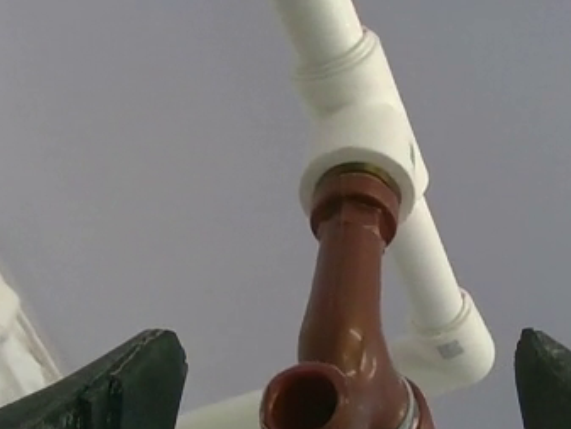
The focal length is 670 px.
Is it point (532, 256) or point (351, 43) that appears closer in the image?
point (351, 43)

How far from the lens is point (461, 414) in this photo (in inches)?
24.26

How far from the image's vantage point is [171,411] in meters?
0.146

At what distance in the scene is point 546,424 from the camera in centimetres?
11.4

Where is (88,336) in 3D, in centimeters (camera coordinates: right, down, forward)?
(-18.1, 11.5, 64.0)

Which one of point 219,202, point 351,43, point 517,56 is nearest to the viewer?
point 351,43

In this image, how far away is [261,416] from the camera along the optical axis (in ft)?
0.451

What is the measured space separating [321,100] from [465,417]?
0.490 metres

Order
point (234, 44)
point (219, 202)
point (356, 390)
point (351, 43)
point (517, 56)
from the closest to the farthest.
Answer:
point (356, 390), point (351, 43), point (517, 56), point (234, 44), point (219, 202)

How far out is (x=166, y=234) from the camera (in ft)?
1.968

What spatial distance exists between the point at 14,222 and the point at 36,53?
14.9 cm

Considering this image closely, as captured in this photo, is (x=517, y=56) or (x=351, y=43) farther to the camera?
(x=517, y=56)

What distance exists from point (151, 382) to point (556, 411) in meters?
0.076

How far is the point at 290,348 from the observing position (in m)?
0.619

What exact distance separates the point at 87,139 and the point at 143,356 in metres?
0.486

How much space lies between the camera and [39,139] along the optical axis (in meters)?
0.592

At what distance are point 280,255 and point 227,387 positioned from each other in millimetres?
148

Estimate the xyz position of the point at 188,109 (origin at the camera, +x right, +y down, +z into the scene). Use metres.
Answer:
(-0.077, -0.085, 0.564)

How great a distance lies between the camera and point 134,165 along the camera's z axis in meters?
0.585

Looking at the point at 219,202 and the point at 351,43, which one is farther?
the point at 219,202

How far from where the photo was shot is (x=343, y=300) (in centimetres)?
16.6

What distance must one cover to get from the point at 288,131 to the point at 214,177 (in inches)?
2.99

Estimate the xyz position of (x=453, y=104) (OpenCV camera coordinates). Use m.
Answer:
(0.133, -0.087, 0.521)
